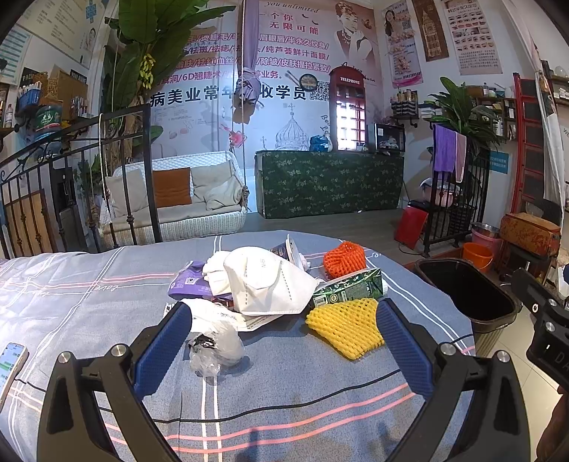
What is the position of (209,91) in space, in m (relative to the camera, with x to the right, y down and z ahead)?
(-0.863, -1.617, 2.190)

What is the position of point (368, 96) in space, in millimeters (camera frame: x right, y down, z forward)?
(1188, -1928, 2704)

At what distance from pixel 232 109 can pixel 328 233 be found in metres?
1.772

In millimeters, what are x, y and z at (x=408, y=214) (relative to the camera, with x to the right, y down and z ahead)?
(1024, -139, 1699)

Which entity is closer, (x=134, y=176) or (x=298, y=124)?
(x=134, y=176)

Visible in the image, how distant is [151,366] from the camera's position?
0.063 meters

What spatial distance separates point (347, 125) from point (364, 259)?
9.155ft

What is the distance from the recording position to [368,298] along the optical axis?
0.932 ft

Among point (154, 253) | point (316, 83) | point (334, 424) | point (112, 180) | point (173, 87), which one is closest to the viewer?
point (334, 424)

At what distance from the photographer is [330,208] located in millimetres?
2564

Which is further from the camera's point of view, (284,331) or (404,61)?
(404,61)

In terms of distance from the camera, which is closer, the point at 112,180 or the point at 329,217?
the point at 112,180

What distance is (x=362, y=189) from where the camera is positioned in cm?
261.4

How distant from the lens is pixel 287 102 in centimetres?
249.0

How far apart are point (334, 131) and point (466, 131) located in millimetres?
1641

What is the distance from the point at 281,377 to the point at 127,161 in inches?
93.11

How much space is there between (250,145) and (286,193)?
75.3 cm

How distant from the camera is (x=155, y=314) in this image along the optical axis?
297 millimetres

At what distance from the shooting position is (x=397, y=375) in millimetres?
182

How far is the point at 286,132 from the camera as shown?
8.562 feet

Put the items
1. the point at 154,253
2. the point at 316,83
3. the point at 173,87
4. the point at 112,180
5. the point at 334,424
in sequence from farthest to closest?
the point at 316,83 → the point at 173,87 → the point at 112,180 → the point at 154,253 → the point at 334,424

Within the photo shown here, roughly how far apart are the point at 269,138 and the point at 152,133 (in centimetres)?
138.3

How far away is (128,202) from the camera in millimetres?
822
